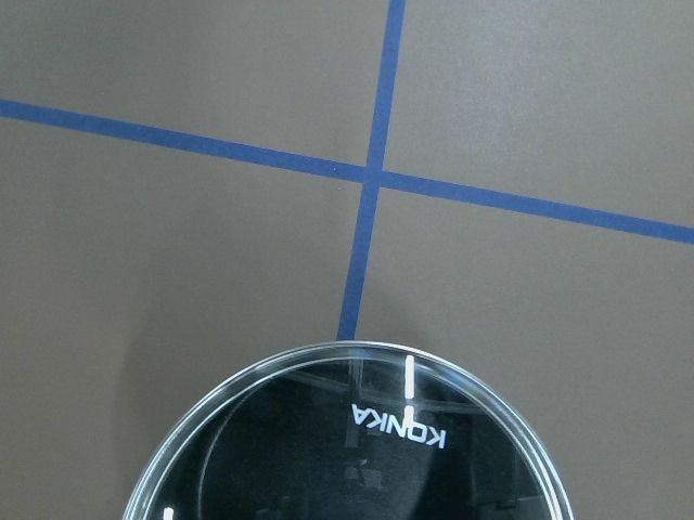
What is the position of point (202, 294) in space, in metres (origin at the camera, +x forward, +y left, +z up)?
(0.284, 0.082, -0.018)

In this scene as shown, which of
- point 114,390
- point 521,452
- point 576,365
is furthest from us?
point 576,365

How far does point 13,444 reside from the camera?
267 mm

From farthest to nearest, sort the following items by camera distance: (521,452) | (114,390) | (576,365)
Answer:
(576,365) → (114,390) → (521,452)

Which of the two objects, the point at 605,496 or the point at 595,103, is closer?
the point at 605,496

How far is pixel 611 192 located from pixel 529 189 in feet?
0.170

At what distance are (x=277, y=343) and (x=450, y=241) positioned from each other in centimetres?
11.8

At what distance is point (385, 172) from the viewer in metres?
0.300

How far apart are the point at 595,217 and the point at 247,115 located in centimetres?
21.9

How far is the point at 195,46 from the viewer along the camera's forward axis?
30.1 cm

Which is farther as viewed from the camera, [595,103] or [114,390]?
[595,103]

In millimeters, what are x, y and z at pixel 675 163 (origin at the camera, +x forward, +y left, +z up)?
(315, -206, 62)

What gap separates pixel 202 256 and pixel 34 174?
106 mm

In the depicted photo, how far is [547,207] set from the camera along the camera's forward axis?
0.305 metres

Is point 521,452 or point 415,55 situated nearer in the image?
point 521,452

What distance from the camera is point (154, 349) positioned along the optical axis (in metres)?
0.278

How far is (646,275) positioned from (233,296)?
247 mm

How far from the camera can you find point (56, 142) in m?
0.288

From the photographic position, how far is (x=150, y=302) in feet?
0.923

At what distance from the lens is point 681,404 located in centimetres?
29.8

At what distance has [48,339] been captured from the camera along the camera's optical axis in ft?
0.902

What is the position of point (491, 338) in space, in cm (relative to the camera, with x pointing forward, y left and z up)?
(29.4, -8.4, -4.5)

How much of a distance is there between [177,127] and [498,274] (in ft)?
0.680
